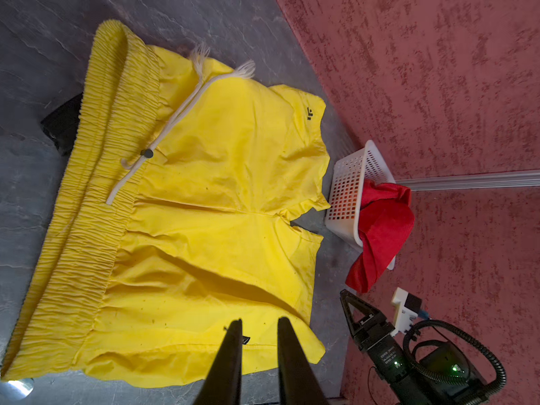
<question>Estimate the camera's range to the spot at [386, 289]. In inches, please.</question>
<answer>32.1 in.</answer>
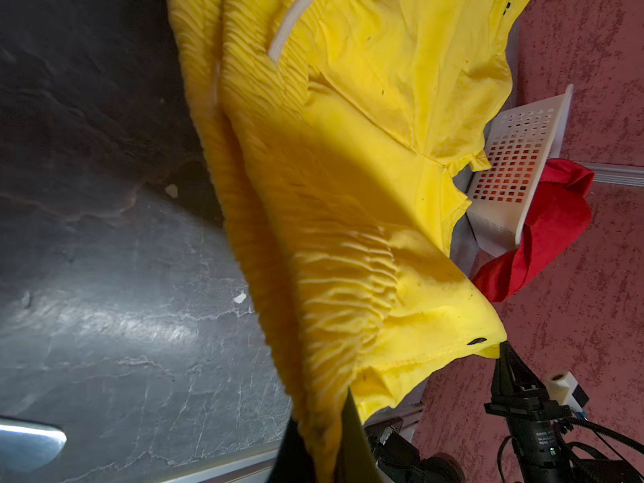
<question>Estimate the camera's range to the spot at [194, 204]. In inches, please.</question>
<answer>5.8 in.</answer>
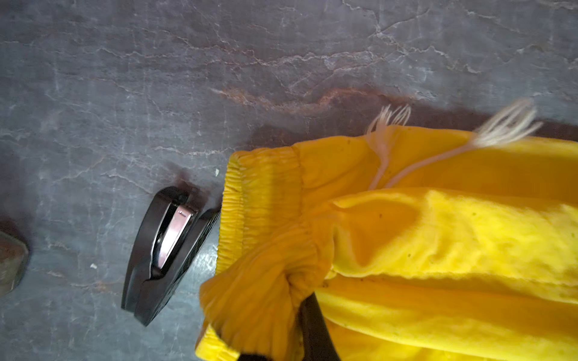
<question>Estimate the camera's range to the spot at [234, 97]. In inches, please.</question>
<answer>7.0 in.</answer>
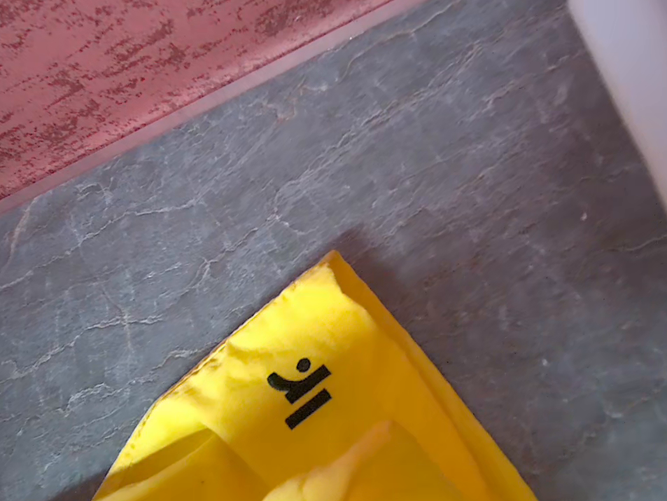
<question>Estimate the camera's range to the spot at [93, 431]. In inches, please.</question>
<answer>11.3 in.</answer>
